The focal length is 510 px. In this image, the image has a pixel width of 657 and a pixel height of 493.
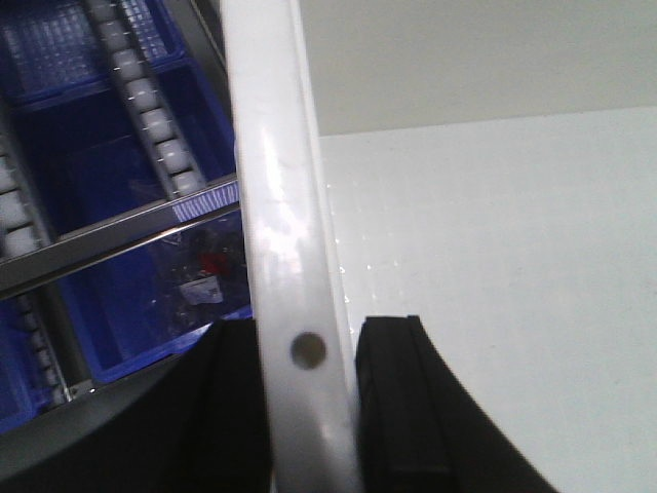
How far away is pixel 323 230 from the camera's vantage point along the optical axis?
3.65 inches

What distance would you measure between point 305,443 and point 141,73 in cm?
60.3

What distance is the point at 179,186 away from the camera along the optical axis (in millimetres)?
518

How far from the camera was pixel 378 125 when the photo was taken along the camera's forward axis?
1.066ft

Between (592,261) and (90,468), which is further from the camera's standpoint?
(592,261)

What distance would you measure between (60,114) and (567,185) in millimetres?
789

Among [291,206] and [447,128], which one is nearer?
[291,206]

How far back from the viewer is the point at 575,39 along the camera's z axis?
260 mm

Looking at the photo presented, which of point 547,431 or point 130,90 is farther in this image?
point 130,90

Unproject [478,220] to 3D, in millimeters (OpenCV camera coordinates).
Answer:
(104, -2, 328)

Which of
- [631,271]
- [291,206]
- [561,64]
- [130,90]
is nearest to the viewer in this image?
[291,206]

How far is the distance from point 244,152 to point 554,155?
1.000 ft

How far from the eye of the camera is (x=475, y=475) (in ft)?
0.22

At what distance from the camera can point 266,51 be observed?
10.7cm

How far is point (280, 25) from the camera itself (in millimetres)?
109

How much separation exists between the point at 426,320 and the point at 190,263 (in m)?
0.70

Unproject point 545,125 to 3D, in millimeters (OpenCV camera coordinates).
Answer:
(155, -66, 348)

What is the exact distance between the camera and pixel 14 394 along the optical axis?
0.82m

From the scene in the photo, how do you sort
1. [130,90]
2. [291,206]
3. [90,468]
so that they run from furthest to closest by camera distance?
[130,90], [291,206], [90,468]

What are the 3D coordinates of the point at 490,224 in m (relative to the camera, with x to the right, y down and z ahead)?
(0.111, 0.001, 0.328)

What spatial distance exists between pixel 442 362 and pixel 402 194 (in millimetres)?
232

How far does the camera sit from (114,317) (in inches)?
37.95

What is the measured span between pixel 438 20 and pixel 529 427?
0.772 ft
